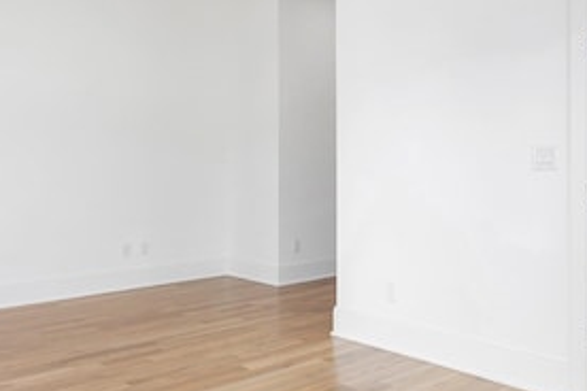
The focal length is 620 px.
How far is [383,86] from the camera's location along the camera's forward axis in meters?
3.91

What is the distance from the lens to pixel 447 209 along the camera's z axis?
3561 millimetres

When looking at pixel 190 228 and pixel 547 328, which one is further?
pixel 190 228

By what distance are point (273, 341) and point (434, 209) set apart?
1412 millimetres

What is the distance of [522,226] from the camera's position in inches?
125

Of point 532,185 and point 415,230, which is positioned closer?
point 532,185

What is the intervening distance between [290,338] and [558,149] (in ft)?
7.06

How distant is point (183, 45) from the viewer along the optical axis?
6262 mm

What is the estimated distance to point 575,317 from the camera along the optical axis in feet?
9.82

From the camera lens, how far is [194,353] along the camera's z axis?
12.9 ft

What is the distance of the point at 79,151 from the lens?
18.4ft

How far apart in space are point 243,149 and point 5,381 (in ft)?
11.6

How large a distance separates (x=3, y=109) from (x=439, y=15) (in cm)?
368

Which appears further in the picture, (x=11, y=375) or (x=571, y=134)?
(x=11, y=375)

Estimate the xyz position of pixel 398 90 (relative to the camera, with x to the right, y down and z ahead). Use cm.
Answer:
(66, -67, 381)

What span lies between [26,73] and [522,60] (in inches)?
161

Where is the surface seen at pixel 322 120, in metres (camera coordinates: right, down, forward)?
(0.31, -0.81, 6.43)

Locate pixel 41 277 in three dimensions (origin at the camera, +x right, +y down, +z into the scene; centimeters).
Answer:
(-215, 68, 543)

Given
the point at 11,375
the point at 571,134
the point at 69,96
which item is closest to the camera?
the point at 571,134

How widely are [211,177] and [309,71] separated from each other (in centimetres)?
152

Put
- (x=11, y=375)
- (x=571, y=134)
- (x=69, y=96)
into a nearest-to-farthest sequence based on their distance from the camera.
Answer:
(x=571, y=134)
(x=11, y=375)
(x=69, y=96)

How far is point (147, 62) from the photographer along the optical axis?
6.02 metres

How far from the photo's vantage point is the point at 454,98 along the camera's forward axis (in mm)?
3468
